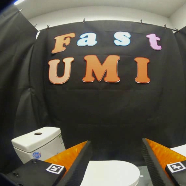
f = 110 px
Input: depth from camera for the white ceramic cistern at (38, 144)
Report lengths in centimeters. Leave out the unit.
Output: 39.4
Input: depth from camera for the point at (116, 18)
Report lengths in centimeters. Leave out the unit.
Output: 120.4
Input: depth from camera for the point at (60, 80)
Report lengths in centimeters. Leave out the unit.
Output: 113.9
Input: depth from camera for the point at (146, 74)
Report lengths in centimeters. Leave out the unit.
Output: 105.0
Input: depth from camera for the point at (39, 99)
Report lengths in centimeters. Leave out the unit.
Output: 120.7
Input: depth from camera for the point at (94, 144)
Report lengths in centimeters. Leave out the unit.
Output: 103.4
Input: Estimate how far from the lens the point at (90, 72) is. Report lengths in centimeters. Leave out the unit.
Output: 109.3
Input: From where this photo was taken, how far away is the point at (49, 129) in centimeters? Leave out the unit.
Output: 61.8
